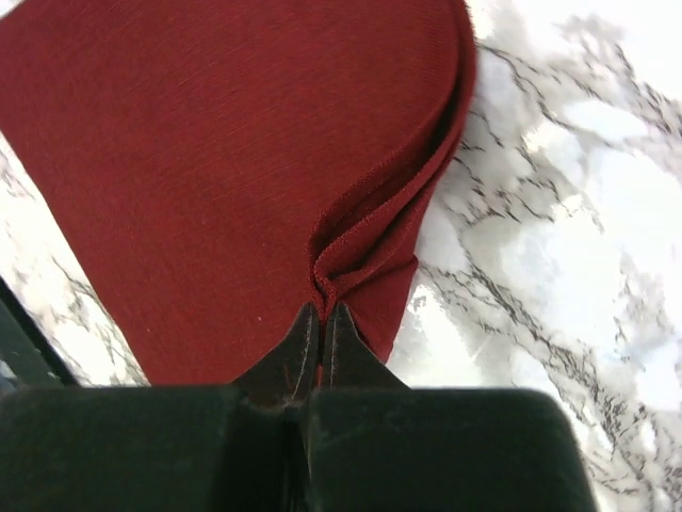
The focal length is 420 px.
Prompt: Roughly how far is the point at x=599, y=424 from the point at x=468, y=345 in the actual scene in centimeters?
Response: The straight-line distance between the point at x=599, y=424 and the point at x=468, y=345 is 7.1 cm.

Prompt: is the point at x=122, y=259 behind the point at x=555, y=177 depth-wise
Reply YES or NO.
Response: YES

Prompt: Which object lies further away from the lens, the point at x=468, y=345 or the point at x=314, y=342?
Response: As for the point at x=468, y=345 and the point at x=314, y=342, the farther away is the point at x=468, y=345.

